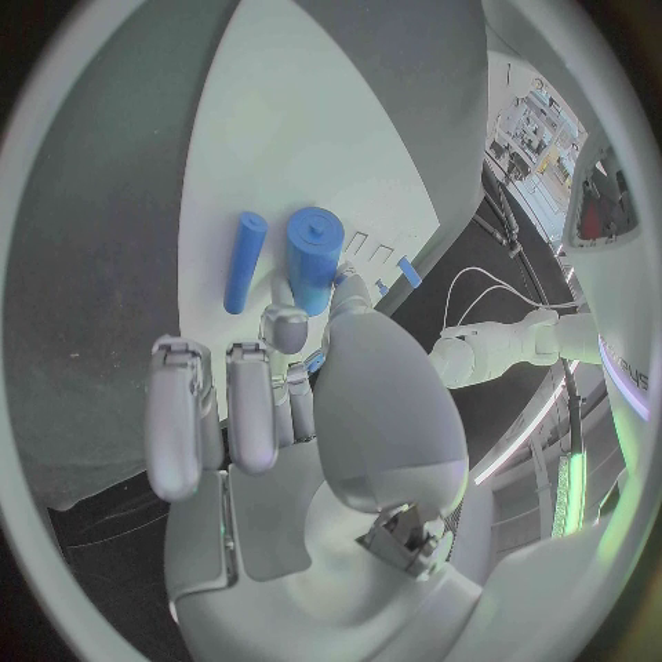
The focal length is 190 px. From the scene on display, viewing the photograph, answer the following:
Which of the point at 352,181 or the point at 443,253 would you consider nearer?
the point at 352,181

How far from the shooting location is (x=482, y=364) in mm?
308

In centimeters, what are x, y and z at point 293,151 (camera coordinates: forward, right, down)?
(7.3, -1.5, -6.9)

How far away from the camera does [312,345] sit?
0.318 meters

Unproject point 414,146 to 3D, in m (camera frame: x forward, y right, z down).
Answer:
(0.114, 0.075, -0.122)

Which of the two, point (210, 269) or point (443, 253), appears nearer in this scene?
point (210, 269)

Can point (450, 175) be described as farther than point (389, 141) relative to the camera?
Yes

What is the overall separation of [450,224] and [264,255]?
44.5cm

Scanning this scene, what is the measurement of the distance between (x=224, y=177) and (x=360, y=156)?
0.272ft

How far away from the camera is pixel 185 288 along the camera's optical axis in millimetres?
86

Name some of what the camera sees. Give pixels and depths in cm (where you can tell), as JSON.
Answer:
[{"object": "blue peg", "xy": [244, 264], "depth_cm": 8.8}, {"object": "blue cylinder", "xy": [315, 261]}]

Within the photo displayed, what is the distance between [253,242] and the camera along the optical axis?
0.266ft

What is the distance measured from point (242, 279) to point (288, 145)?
0.060 metres

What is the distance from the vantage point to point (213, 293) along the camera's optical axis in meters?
0.102

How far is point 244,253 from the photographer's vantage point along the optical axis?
0.084m

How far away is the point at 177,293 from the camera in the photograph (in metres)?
0.087

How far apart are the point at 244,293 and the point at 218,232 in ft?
0.107

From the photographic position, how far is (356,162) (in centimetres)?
9.9
